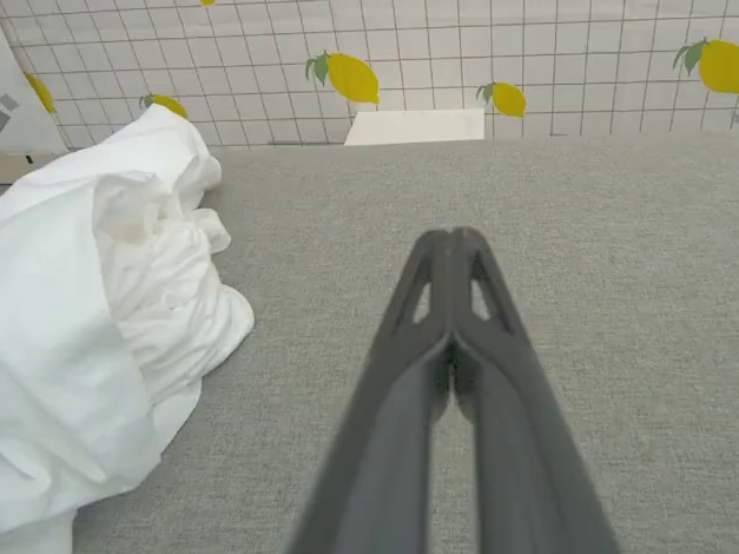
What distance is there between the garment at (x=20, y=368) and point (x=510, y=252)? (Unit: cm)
~23.5 centimeters
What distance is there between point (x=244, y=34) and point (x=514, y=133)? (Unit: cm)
~47.4 centimeters
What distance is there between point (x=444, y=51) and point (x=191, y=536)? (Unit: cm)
~81.4 centimeters
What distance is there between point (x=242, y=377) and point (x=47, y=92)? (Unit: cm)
~101.4 centimeters
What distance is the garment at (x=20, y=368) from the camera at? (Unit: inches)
~8.4 inches
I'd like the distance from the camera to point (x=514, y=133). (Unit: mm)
~946 millimeters
